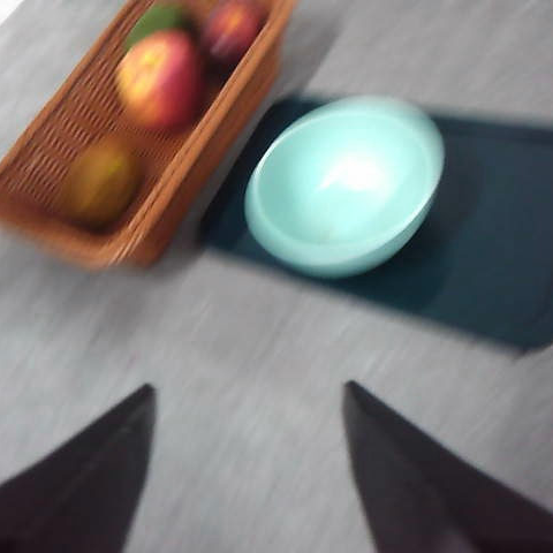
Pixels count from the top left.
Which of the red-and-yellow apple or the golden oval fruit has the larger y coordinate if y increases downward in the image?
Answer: The golden oval fruit.
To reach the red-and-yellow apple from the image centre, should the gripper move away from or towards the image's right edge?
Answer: Away from.
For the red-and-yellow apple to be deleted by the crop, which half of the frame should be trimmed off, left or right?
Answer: Left.
